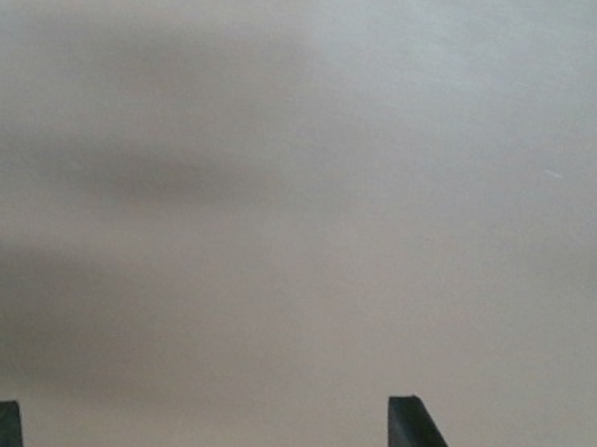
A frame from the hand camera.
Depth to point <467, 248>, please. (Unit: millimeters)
Approx. 481mm.
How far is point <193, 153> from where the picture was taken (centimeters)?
Approx. 46cm.
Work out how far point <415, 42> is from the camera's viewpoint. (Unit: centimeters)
Approx. 44cm.
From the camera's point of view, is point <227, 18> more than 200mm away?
Yes.
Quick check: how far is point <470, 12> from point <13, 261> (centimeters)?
Approx. 40cm.
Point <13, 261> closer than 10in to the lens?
No.
